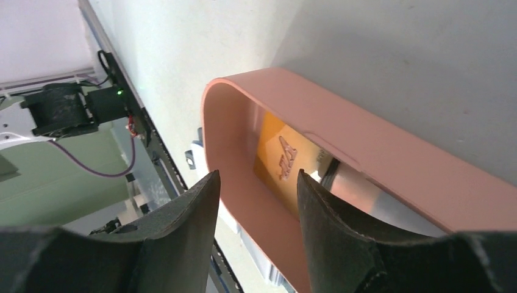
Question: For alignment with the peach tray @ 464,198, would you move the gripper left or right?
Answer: right

